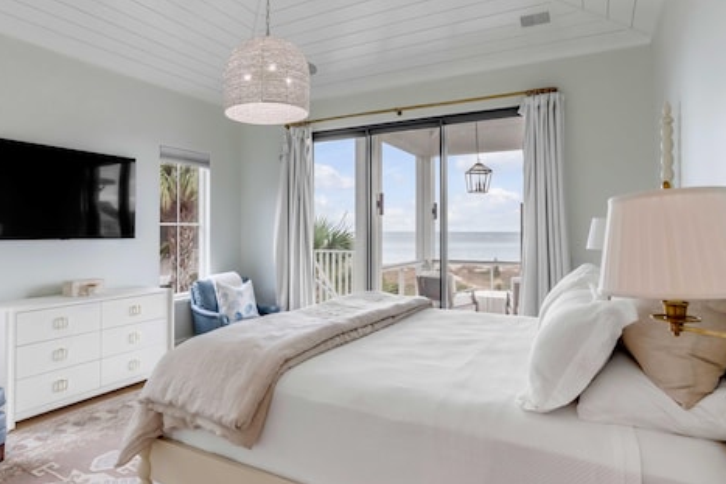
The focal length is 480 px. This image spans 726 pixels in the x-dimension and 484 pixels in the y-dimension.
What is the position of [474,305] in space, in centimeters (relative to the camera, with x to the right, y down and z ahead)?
(106, 61, 485)

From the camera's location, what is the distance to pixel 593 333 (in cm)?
151

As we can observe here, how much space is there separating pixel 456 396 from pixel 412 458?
0.24 metres

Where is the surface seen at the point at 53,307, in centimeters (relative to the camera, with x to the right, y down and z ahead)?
(-212, 45, 314)

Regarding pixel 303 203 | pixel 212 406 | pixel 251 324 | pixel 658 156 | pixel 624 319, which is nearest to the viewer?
pixel 624 319

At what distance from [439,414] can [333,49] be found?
330 cm

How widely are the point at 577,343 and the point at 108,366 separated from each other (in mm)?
3354

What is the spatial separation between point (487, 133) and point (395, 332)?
2.67m

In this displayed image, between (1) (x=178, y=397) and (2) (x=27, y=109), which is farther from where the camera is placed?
(2) (x=27, y=109)

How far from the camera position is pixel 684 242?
88cm

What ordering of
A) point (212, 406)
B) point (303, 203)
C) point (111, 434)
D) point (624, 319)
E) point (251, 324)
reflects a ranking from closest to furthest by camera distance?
point (624, 319) < point (212, 406) < point (251, 324) < point (111, 434) < point (303, 203)

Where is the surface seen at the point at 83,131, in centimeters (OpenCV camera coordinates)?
(-232, -91, 376)

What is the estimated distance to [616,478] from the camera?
1.31m

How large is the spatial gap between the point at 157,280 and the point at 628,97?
429 centimetres

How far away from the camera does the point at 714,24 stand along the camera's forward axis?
6.13 feet

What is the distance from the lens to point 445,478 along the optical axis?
1.49m

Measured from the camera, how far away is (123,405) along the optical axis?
11.4ft

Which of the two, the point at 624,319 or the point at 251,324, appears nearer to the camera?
the point at 624,319

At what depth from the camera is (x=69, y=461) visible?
2.61 meters

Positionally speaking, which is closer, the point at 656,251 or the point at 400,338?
the point at 656,251

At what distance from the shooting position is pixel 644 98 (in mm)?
3833

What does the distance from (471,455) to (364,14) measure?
120 inches

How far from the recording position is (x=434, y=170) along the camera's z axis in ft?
15.4
